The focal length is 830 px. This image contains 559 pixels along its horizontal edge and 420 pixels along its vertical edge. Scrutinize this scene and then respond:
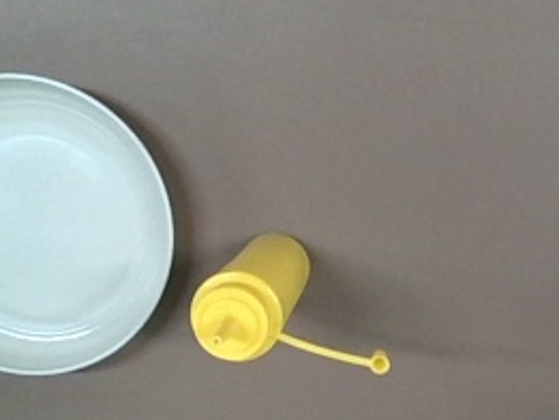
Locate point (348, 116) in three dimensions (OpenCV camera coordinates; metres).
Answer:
(0.046, -0.060, 0.543)

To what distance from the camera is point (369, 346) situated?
56.1cm

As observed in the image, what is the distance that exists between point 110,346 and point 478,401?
0.252 metres

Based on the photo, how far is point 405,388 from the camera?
0.562 m

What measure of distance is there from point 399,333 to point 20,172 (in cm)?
27.5

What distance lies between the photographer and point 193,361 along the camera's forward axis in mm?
582

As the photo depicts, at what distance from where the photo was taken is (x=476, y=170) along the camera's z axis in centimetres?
53.4

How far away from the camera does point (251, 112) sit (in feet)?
1.812

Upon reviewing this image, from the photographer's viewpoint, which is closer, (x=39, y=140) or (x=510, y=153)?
(x=510, y=153)

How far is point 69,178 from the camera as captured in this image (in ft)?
1.875

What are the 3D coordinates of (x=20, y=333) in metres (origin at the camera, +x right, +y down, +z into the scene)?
(-0.175, 0.085, 0.587)

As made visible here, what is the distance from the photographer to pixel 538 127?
0.525 meters

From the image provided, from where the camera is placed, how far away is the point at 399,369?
560 mm

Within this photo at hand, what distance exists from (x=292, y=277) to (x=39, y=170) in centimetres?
19.9

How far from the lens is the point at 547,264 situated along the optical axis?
535 mm

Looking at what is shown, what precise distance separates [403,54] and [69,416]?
1.126ft

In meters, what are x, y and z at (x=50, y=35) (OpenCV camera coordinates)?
(-0.146, -0.112, 0.565)

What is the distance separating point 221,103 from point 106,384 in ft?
0.700

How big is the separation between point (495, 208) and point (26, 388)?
35.1 centimetres
